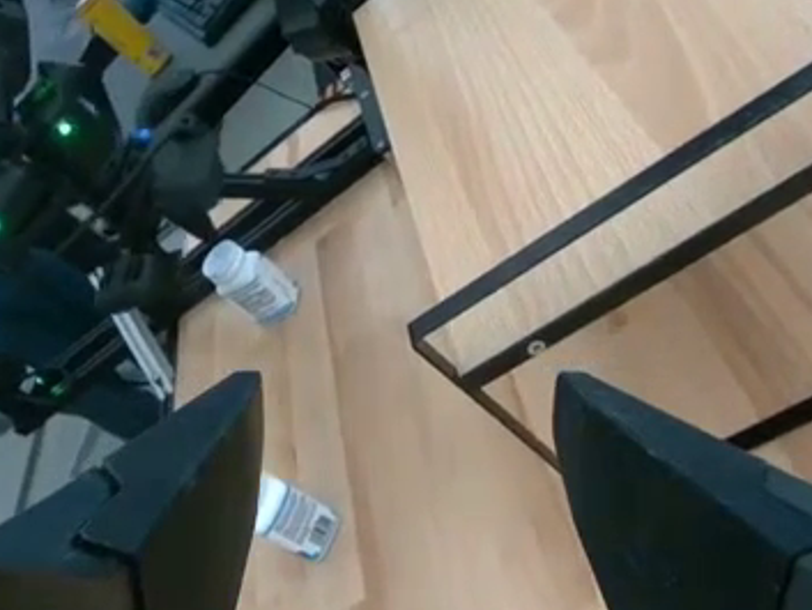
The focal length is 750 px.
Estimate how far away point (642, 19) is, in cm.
36.3
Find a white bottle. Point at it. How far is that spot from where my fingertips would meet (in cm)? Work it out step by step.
Where the fingertips would meet: pixel (418, 400), depth ≈ 10.9 cm
White bottle: pixel (251, 281), depth ≈ 66.9 cm
Forward = object depth - fingertip depth = 66.9 - 10.9 = 56.0 cm
Right of the fingertips ≈ -9.4 cm
Down from the fingertips ≈ -1.0 cm
Total distance = √(forward² + right² + down²) = √(56.0² + (-9.4)² + (-1.0)²) = 56.8 cm
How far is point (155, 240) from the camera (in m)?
0.585
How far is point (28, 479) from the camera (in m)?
2.622
